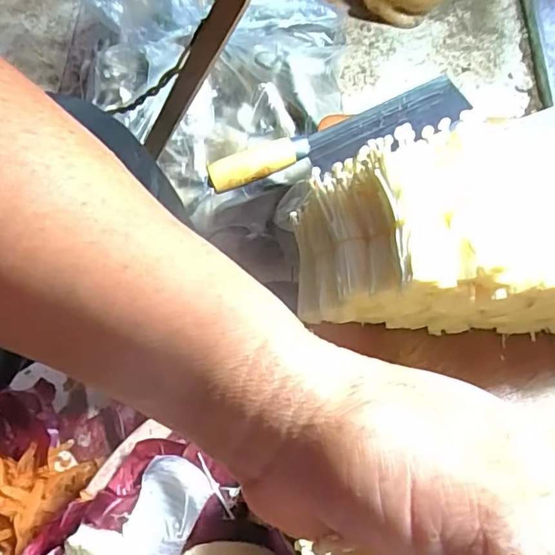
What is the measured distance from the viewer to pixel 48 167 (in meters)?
0.169

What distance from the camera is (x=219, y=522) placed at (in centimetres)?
44.3

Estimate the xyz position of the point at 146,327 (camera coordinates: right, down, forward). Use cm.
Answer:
(-4.1, 1.6, 15.9)

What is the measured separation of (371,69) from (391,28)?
0.295 feet

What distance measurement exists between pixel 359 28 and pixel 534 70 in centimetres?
30.6

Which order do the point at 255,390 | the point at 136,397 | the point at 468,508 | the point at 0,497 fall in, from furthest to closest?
the point at 0,497
the point at 136,397
the point at 255,390
the point at 468,508

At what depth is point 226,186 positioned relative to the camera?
1.612 feet

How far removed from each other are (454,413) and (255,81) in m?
0.554

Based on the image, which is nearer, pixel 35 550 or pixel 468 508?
pixel 468 508

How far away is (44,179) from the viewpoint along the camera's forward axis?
0.168 metres

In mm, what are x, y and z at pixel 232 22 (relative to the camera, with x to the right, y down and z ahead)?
(-36, -199, 400)

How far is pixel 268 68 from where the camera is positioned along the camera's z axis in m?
0.607

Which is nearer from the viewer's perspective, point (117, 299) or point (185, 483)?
point (117, 299)

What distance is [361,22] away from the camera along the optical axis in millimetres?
901

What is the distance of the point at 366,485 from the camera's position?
12.8 cm

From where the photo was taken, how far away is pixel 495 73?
2.878 ft

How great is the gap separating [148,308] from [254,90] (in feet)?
1.695

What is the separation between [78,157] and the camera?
17.8 centimetres

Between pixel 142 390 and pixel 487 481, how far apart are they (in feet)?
0.348

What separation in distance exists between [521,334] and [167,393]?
1.098 ft

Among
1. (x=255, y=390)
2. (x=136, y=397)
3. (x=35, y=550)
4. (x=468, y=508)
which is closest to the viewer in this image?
(x=468, y=508)

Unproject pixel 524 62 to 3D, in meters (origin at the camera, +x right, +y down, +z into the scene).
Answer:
(0.428, -0.372, 0.885)

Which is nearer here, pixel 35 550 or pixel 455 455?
pixel 455 455
